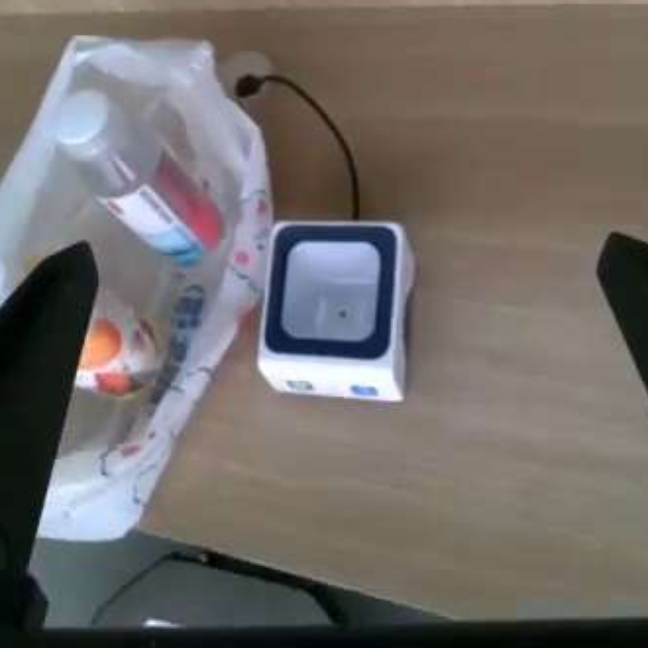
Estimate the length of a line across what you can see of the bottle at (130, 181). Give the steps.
True span ≈ 5.3 cm
Edges: (104, 204), (168, 149)
Span in pixels = √((168 − 104)² + (204 − 149)²) = 84 px
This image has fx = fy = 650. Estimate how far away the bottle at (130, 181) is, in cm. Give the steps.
Depth = focal length × true span / span in pixels = 650 × 5.3 / 84 = 41.0 cm
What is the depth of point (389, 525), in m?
0.435
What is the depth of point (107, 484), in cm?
43.3
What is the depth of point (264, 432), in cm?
48.1
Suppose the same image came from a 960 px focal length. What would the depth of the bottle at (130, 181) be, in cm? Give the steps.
Depth = focal length × true span / span in pixels = 960 × 5.3 / 84 = 60.6 cm
